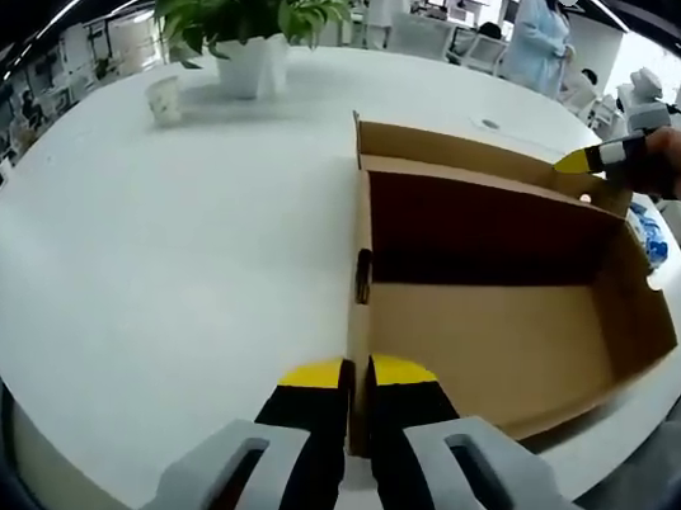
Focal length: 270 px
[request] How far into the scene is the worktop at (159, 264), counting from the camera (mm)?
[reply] 215mm
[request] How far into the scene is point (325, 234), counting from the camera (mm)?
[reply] 245mm
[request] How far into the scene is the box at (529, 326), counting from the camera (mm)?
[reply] 183mm
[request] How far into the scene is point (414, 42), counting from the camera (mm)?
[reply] 1513mm
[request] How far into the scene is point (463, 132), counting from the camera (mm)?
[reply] 391mm
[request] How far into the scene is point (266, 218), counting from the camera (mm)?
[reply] 253mm
